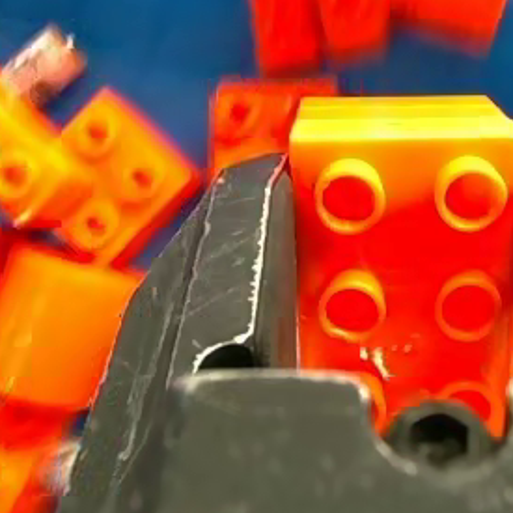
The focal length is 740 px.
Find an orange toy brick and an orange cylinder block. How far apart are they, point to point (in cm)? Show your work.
Orange toy brick: pixel (146, 176), depth ≈ 17.2 cm
Orange cylinder block: pixel (43, 353), depth ≈ 15.8 cm
Difference in the image plane ≈ 4.2 cm
Depth difference = 17.2 - 15.8 = 1.4 cm
Distance = √(difference in the image plane² + depth difference²) = √(4.2² + 1.4²) = 4.4 cm
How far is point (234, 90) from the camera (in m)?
0.176
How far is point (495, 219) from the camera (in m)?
0.097
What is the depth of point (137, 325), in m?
0.067
